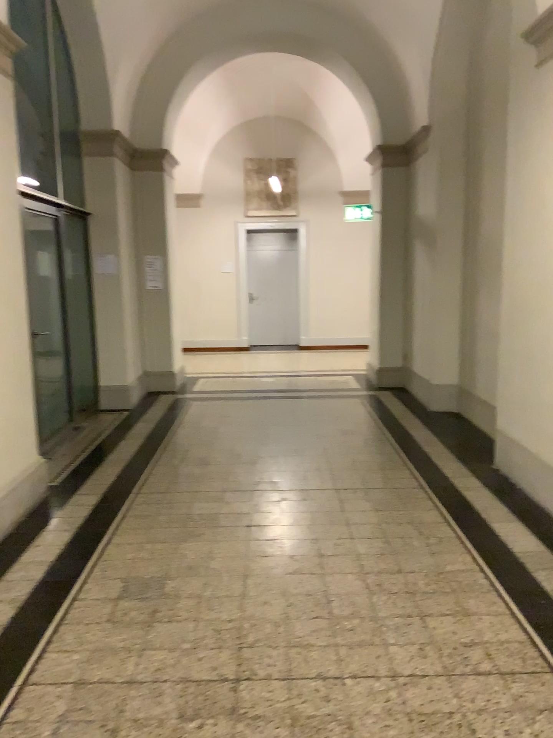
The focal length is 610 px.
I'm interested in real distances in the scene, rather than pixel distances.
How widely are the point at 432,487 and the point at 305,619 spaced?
186 cm

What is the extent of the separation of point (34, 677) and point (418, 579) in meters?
1.78

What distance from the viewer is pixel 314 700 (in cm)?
221

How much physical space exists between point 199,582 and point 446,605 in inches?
46.9

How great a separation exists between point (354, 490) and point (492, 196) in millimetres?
2439

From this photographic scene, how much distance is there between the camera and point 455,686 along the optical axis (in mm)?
2273

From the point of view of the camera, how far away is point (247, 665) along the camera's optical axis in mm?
2408

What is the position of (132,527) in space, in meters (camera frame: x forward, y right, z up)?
(3.70, -0.86, -1.01)

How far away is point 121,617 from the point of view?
108 inches

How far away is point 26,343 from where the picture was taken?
386cm

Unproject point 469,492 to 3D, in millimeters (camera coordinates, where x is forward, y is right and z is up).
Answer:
(4125, 1310, -890)

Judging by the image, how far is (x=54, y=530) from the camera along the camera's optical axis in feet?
12.2

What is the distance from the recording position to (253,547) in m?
3.41

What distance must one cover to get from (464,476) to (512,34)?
3156 mm

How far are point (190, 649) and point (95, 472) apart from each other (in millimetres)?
2468

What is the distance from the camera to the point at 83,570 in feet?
10.3

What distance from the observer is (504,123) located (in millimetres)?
4418

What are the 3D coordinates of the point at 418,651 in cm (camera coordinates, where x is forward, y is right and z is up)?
(248, 58, -118)
